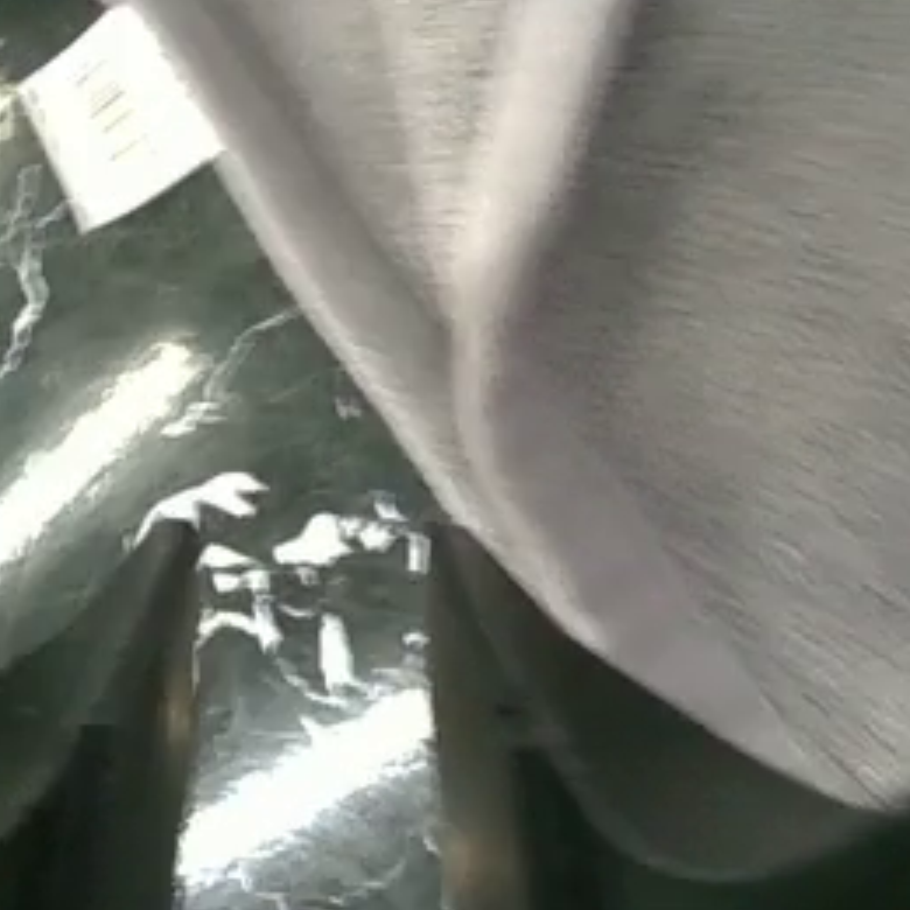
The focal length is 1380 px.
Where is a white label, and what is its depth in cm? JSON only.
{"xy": [113, 113], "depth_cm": 23.2}
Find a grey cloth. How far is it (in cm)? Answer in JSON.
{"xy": [789, 8], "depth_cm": 16.8}
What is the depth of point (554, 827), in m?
0.072
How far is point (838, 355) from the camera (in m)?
0.175
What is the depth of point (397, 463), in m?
0.218
